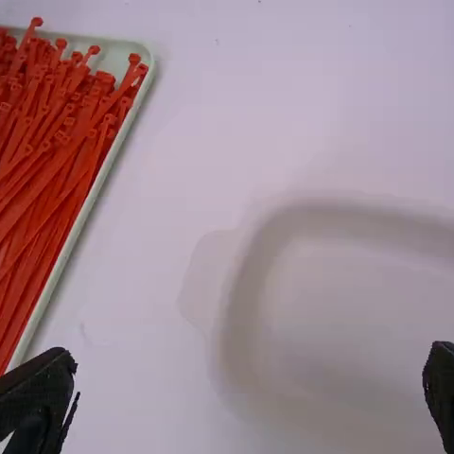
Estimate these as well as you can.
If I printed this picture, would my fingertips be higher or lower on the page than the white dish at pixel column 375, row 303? Lower.
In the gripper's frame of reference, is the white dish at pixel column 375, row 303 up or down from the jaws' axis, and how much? 2.9 in down.
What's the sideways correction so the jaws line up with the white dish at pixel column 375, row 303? 3.2 in right.
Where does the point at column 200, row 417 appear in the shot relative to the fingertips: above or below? Below.
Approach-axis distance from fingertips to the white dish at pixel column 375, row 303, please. Approx. 4.9 in.
